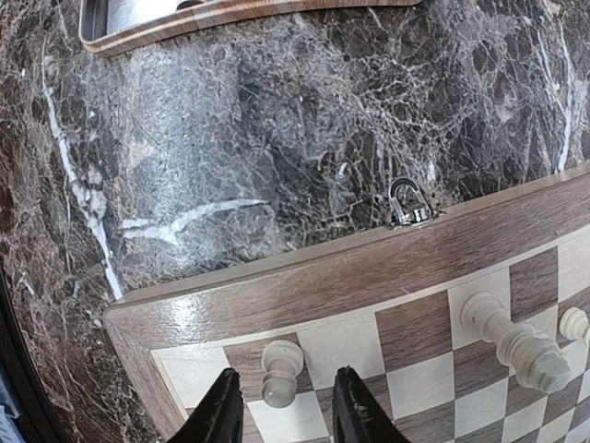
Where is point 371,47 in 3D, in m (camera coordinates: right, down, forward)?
(0.038, -0.077, 0.123)

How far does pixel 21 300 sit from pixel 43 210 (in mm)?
68

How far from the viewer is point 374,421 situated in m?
0.063

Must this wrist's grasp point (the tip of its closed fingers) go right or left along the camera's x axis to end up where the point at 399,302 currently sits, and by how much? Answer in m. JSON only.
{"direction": "right", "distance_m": 0.043}

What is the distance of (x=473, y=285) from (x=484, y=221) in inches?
1.03

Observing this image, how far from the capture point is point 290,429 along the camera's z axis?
0.123m

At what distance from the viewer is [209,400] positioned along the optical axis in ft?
0.239

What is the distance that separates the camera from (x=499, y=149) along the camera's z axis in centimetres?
12.5

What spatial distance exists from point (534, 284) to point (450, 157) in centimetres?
7.0

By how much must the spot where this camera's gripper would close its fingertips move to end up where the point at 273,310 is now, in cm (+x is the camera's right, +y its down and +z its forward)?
(-0.5, -1.9, 2.2)

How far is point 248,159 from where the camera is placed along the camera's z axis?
0.132 meters

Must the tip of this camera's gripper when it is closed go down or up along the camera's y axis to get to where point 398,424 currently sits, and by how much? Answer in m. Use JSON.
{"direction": "down", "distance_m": 0.042}

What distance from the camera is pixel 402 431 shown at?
12.1 centimetres

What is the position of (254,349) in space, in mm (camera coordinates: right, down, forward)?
(-13, 50, 118)

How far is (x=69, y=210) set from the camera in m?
0.140

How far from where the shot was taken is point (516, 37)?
116 millimetres

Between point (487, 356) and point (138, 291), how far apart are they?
16.4 centimetres

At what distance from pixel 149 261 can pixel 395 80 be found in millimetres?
140

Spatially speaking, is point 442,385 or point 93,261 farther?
point 93,261

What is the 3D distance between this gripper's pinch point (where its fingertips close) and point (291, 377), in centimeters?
1.1

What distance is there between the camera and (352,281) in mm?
112

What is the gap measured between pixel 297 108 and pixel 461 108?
76mm

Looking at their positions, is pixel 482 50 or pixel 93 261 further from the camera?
pixel 93 261

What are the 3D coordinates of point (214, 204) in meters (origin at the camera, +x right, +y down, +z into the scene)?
(-0.032, -0.008, 0.136)
